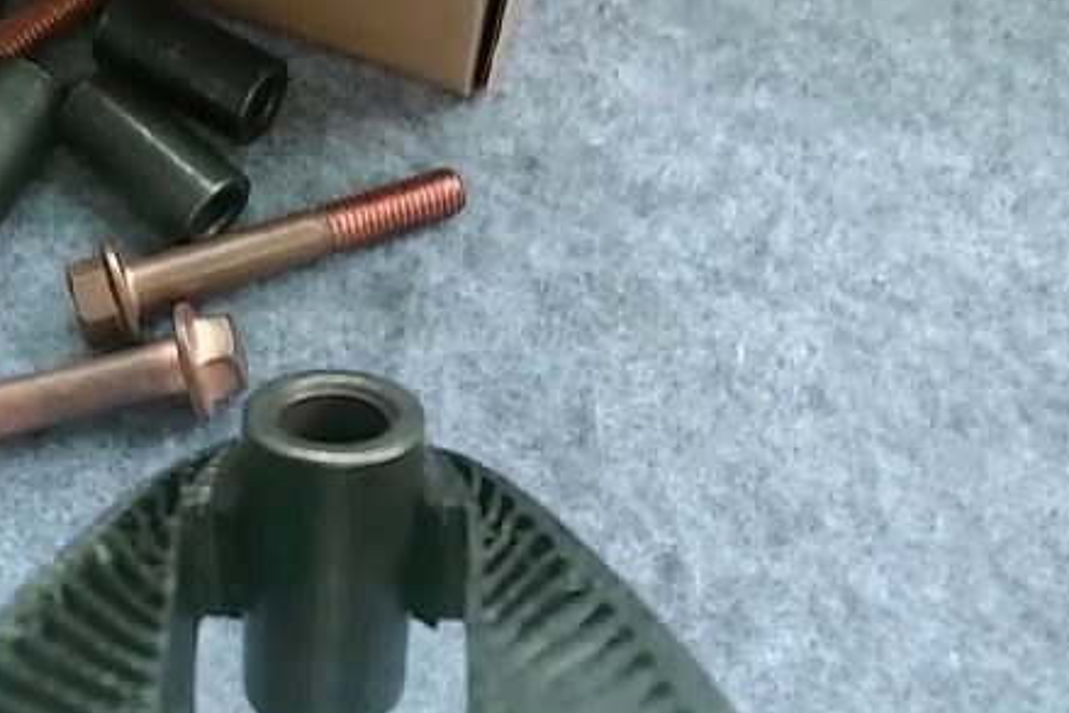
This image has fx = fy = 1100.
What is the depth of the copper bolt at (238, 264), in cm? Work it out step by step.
Real size ≈ 7.1 cm
Endpoints: (74, 303), (454, 215)
Size in pixels = sqrt((454 - 74)^2 + (303 - 215)^2) = 390 px
Depth = focal length * real size / size in pixels = 1100 * 7.1 / 390 = 20.0 cm
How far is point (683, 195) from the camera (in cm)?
22.0
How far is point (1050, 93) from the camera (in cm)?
23.5
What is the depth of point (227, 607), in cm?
11.4
